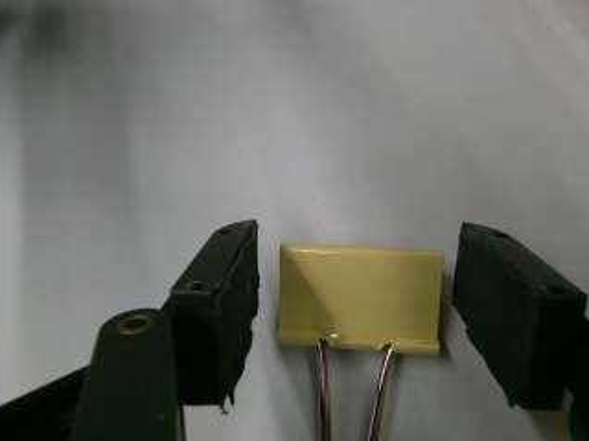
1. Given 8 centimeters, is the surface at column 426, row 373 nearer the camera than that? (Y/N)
N
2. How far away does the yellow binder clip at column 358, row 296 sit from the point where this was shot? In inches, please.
The yellow binder clip at column 358, row 296 sits 3.6 inches from the camera.
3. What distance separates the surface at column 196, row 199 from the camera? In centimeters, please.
Relative to the camera, the surface at column 196, row 199 sits at a depth of 13.8 centimeters.
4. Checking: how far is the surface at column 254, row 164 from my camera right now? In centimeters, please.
In camera coordinates, the surface at column 254, row 164 has a depth of 14.0 centimeters.
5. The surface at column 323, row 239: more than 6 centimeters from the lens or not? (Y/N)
Y
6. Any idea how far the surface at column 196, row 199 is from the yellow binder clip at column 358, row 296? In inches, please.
The surface at column 196, row 199 and the yellow binder clip at column 358, row 296 are 2.8 inches apart.
